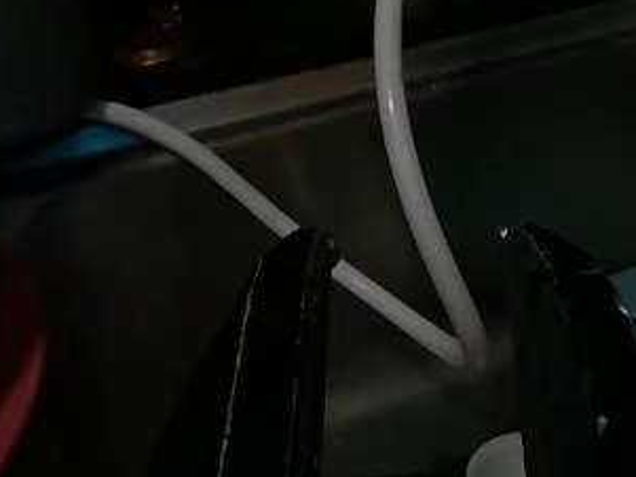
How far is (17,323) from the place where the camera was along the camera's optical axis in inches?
8.57

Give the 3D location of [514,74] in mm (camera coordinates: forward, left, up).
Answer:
(470, -106, 89)

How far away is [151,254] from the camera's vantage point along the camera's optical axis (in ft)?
1.430

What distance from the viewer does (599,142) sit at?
19.92 inches

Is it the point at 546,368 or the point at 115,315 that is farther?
the point at 115,315

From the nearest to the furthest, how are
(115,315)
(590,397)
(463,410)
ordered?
1. (590,397)
2. (115,315)
3. (463,410)

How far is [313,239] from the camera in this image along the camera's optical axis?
0.102m

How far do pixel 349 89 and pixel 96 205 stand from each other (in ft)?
0.460

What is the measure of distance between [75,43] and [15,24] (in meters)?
0.034

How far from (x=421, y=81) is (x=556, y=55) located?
0.264ft

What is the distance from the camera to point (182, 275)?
1.469 ft

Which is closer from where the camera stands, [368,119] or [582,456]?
[582,456]

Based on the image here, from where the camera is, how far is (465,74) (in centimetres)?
46.6

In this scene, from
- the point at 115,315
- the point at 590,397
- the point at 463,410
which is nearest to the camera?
the point at 590,397

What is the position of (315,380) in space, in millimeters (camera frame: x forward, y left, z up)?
(82, 0, -13)

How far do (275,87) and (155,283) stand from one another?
0.379ft

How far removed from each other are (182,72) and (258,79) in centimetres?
3.9

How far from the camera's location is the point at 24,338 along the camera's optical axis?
0.213m

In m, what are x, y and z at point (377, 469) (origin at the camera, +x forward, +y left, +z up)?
(0.487, -0.032, -0.123)

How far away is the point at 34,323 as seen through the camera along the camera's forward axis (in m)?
0.216

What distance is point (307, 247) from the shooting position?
10.0cm

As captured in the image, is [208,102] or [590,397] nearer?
[590,397]

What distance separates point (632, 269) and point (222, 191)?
282mm
